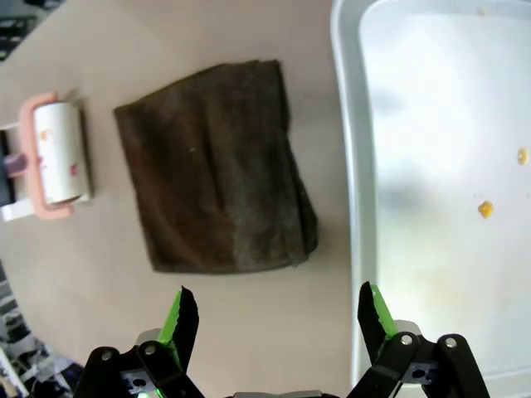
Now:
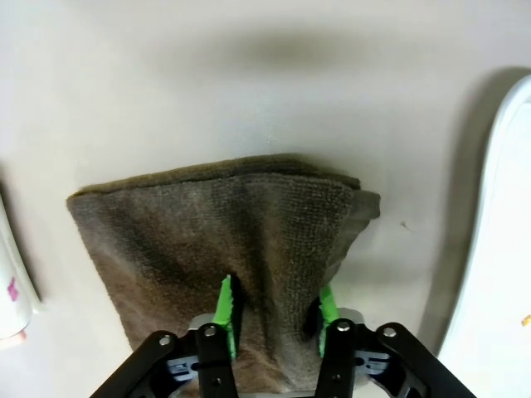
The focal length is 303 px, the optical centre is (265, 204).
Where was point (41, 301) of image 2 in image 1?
[93, 195]
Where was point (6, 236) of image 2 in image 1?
[77, 141]
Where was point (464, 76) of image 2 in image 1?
out of view
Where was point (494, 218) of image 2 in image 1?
[385, 88]
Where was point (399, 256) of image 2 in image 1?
[307, 122]
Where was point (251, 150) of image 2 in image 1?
[210, 64]
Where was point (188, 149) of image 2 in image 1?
[180, 70]
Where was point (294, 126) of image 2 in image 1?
[231, 47]
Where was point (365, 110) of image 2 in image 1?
[268, 31]
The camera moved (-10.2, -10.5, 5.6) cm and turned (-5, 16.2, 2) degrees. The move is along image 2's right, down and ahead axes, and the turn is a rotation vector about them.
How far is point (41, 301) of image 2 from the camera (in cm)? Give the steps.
Same point in image 1: (93, 195)
Lens distortion: too large to triangulate
Depth ≈ 18.7 cm
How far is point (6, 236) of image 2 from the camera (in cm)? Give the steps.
Same point in image 1: (77, 141)
Lens distortion: too large to triangulate
Depth ≈ 15.1 cm
